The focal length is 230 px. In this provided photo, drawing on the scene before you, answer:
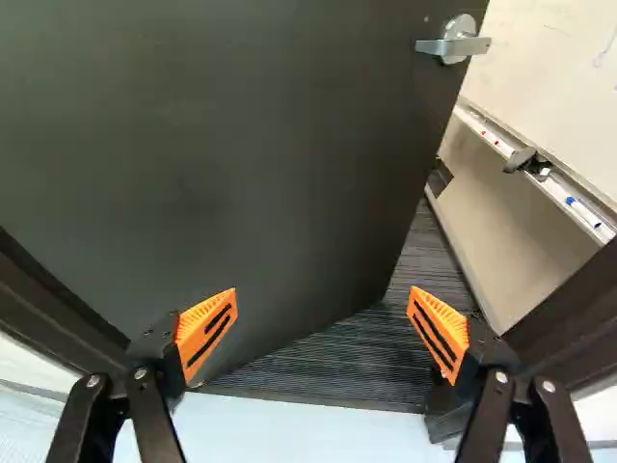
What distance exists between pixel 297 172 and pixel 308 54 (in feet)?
0.63

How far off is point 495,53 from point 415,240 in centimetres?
97.6

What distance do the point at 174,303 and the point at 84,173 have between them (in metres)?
0.34

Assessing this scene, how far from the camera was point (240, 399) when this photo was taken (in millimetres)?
825

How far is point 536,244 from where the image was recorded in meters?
0.88

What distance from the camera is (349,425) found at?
770mm

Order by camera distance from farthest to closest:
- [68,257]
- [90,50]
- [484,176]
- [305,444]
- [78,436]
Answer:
[484,176]
[305,444]
[68,257]
[90,50]
[78,436]

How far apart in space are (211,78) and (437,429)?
1.04m

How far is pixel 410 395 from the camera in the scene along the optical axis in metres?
0.84

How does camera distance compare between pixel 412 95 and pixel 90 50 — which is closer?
pixel 90 50

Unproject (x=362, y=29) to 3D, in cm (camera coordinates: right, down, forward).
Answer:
(7.5, -33.5, 35.5)

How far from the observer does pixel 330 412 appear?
799 mm

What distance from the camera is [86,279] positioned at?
1.361 ft

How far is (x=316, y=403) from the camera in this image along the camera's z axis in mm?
825

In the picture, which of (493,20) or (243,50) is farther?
(493,20)

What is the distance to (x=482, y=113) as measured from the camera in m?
1.05

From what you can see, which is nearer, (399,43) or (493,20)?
(399,43)

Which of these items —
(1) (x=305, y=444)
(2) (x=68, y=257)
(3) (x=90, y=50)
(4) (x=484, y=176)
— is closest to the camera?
(3) (x=90, y=50)

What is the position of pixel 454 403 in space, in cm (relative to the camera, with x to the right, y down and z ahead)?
(38.0, 44.6, 61.5)

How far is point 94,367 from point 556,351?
2.832 ft

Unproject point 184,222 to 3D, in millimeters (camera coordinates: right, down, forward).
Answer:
(-248, -35, 430)

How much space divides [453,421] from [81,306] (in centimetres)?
92.9

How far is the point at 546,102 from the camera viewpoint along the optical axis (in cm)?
72.8
